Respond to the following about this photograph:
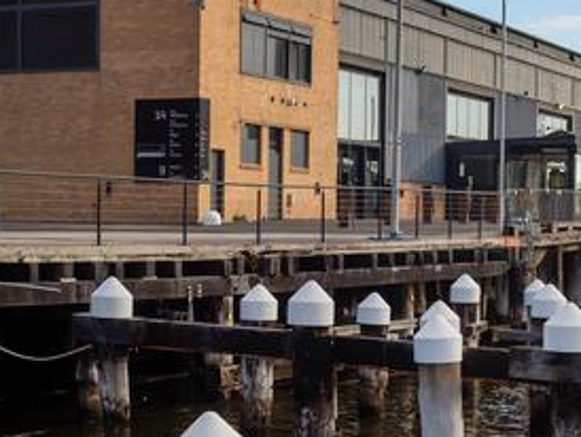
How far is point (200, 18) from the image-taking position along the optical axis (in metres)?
33.4

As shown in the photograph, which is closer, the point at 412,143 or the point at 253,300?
the point at 253,300

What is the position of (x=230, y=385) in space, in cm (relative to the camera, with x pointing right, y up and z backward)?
(-83, -230, -1886)

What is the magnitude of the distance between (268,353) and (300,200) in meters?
25.7

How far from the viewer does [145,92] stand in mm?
33979

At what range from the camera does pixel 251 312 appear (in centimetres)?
1430

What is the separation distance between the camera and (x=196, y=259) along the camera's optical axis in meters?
18.9

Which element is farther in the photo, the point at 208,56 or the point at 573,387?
the point at 208,56

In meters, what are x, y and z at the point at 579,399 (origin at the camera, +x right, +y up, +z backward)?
(2.37, -1.49, -11.33)

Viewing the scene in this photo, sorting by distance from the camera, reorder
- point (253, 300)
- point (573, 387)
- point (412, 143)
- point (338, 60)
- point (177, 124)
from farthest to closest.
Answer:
point (412, 143) > point (338, 60) > point (177, 124) > point (253, 300) > point (573, 387)

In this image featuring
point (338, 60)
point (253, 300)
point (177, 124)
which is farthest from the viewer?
point (338, 60)

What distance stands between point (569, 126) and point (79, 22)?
37.3m

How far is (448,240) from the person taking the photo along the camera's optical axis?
26.6 metres

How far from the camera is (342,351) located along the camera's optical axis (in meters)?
12.4

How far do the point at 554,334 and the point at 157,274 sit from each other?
8.14 meters

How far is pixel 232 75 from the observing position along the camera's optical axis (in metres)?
34.9

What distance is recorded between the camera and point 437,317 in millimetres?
11635

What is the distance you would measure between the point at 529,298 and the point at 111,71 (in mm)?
17888

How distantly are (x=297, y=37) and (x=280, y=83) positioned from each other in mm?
1791

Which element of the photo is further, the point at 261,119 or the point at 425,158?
the point at 425,158

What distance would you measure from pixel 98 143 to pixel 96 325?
2124cm

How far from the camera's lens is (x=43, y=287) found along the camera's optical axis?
51.2 ft

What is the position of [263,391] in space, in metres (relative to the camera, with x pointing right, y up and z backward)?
(-0.30, -1.94, -15.36)
